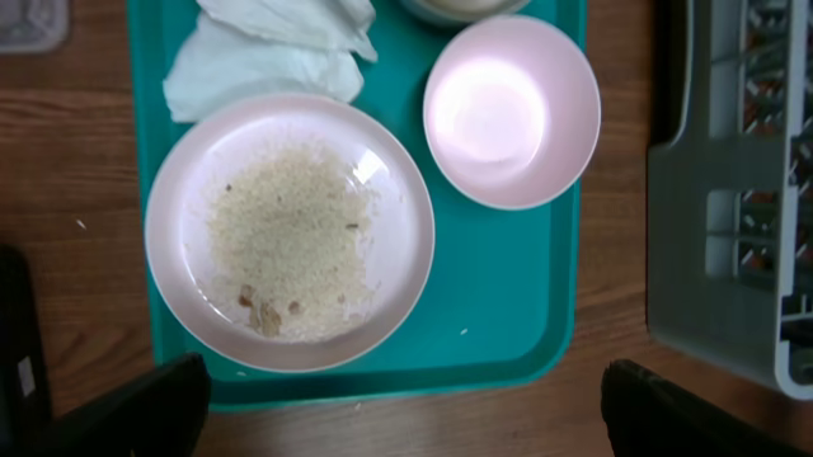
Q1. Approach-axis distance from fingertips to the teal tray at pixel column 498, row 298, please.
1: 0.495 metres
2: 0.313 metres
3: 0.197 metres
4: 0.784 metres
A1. 3

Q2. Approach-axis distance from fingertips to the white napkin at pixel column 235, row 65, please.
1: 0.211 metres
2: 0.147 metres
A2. 1

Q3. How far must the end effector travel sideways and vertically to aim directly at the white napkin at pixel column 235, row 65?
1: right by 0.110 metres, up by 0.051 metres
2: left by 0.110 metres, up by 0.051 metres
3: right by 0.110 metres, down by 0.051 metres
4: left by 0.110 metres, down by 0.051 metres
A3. 2

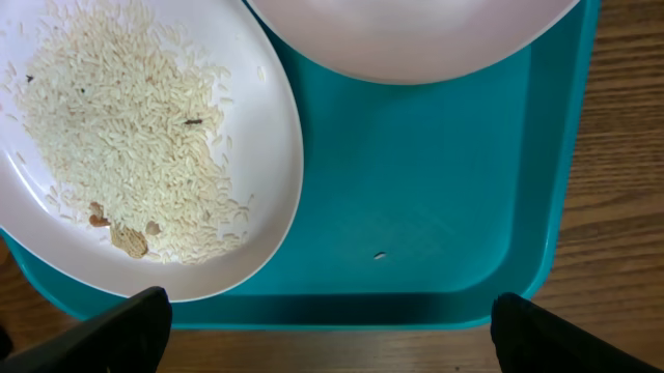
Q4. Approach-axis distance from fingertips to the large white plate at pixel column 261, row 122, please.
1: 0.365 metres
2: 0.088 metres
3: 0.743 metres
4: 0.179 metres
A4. 2

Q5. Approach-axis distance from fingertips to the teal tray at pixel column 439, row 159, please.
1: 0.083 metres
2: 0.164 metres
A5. 1

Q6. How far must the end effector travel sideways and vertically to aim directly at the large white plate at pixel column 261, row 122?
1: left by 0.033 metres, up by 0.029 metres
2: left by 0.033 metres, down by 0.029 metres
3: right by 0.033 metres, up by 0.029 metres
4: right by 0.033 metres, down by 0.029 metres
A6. 1

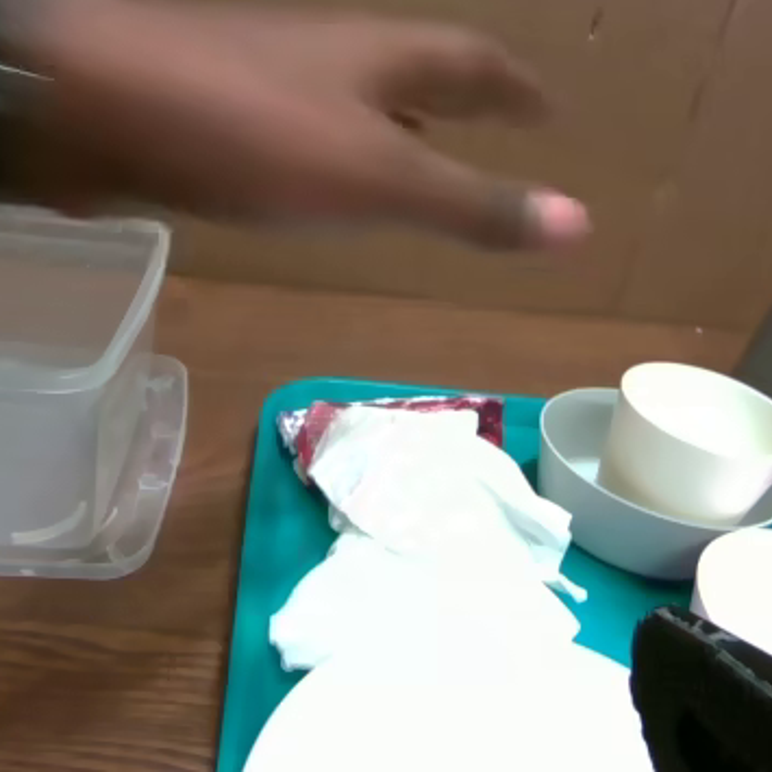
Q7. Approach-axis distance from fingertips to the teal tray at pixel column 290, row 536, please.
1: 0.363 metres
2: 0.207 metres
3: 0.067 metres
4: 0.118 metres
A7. 2

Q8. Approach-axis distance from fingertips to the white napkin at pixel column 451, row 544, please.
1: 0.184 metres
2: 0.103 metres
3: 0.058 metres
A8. 1

